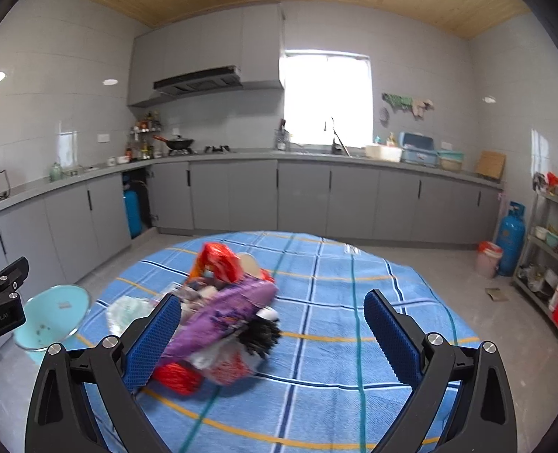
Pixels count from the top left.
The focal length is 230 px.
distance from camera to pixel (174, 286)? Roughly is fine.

37 cm

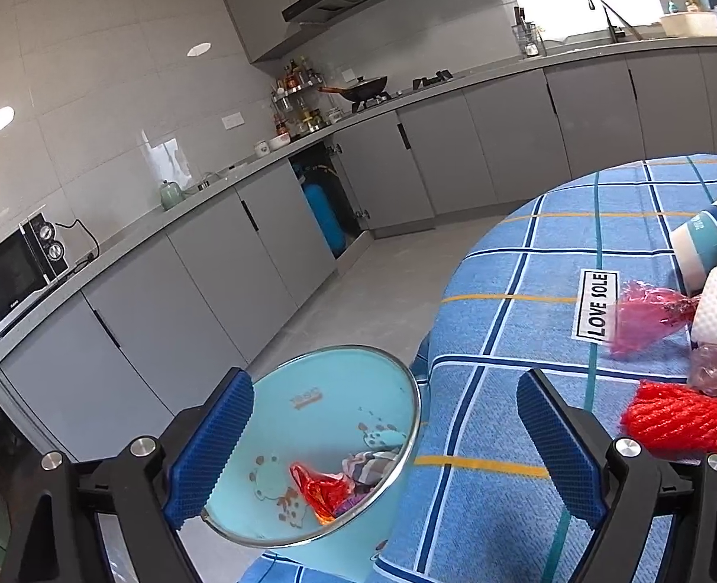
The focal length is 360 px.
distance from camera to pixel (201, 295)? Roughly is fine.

130 cm

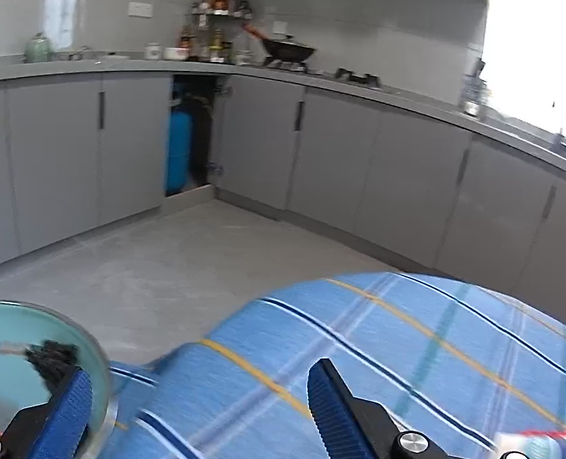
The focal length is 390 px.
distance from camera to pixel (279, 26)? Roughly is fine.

232 cm

